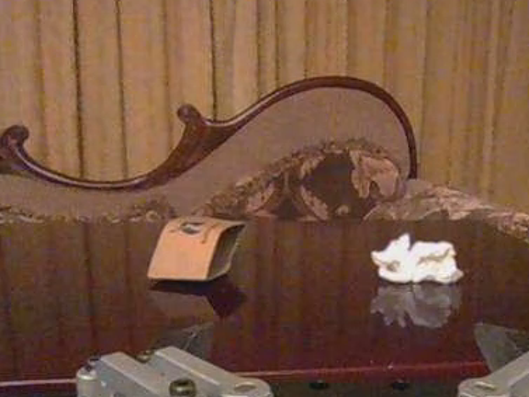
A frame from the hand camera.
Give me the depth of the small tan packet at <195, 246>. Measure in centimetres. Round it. 50 cm.
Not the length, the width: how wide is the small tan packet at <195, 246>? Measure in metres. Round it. 0.08 m.
